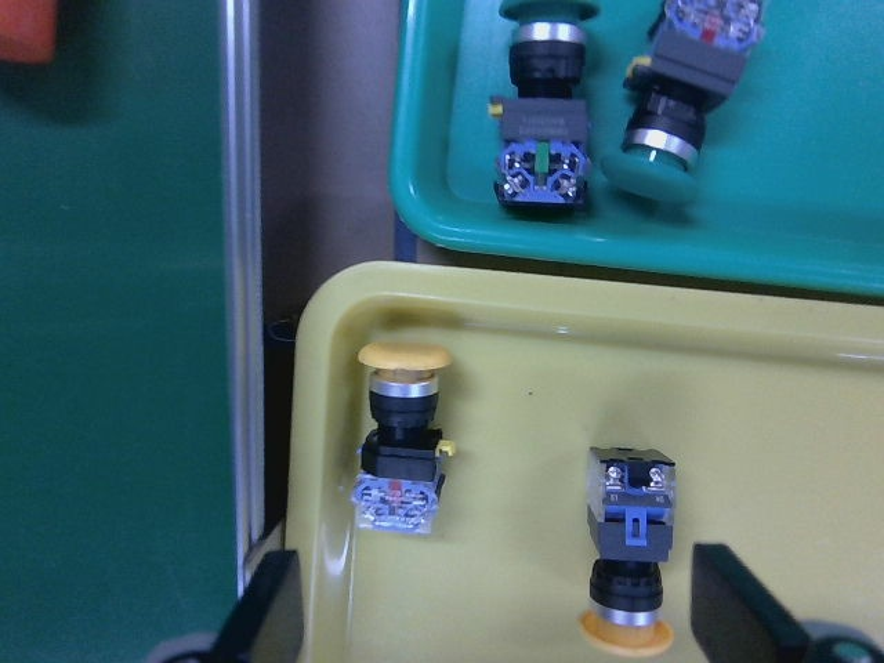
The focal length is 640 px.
How far forward, along the gripper's axis, is the plain orange cylinder from the tips of the jaws (cm)?
6.2 centimeters.
Left or right of the claw is the plain orange cylinder?
Left.
How much higher or lower than the tool line is the plain orange cylinder, as seen by the wrist camera (cm)?
15.5 centimeters up.
